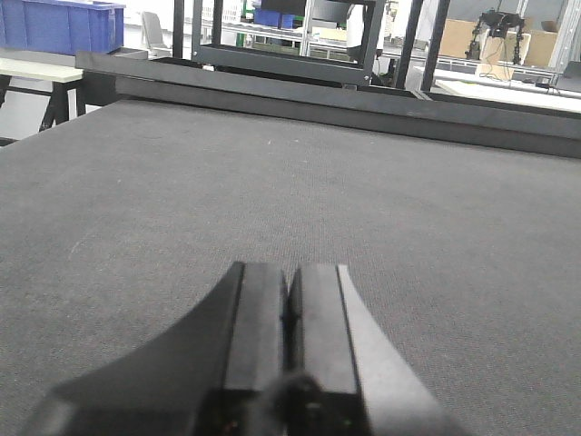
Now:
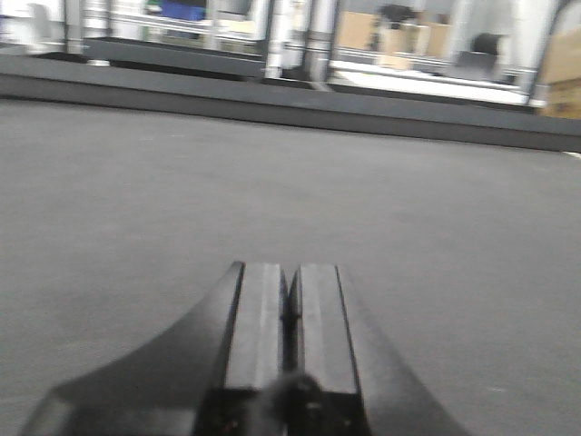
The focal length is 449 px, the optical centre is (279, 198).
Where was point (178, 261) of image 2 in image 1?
[326, 264]
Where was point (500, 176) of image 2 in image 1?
out of view
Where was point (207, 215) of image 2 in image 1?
[342, 221]
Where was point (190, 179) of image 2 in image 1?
[317, 184]
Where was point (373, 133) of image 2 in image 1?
[490, 146]
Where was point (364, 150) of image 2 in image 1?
[484, 163]
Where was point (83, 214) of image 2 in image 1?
[230, 212]
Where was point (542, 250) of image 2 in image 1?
out of view
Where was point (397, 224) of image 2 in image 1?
[539, 245]
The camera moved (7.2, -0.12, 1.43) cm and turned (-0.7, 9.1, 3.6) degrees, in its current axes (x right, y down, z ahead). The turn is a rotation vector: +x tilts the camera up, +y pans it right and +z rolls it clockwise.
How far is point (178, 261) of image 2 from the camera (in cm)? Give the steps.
In image 1: (326, 264)
Lens distortion: small
Without the rotation = (326, 264) rotated by (0.7, -9.1, -3.6) degrees = (258, 257)
Shift in x = 258 − 178 = 80 px
Pixels from centre = 258 − 279 = -21 px
Depth = (focal length × move right − pixels from centre × move ahead) ÷ shift = (449 × 7.2 − (-21) × 1.43) ÷ 80 = (3232.8 − (-30.03)) ÷ 80 = 3262.83 ÷ 80 = 40.8 cm
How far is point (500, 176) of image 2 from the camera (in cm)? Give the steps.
In image 1: out of view, so can't triangulate
Estimated depth ≈ 82.3 cm
